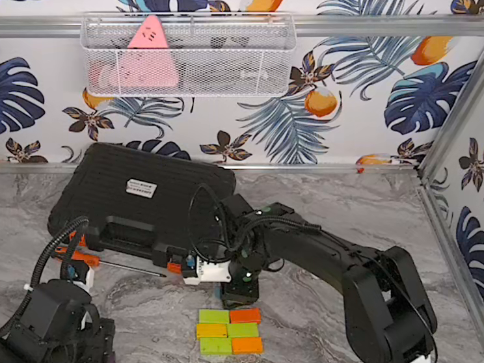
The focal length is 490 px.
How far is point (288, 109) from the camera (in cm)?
114.2
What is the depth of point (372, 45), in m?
1.01
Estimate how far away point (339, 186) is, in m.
1.21
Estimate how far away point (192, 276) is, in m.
0.90
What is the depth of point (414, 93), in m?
1.10
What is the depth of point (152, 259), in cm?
101.9
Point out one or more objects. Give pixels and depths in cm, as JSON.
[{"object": "pink triangle card", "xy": [147, 54], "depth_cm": 94.0}]
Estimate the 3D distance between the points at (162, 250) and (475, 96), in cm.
75.9
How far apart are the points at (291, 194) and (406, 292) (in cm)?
61.4
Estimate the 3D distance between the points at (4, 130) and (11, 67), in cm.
19.2
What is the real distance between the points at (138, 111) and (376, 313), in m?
0.77
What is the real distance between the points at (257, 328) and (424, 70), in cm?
66.6
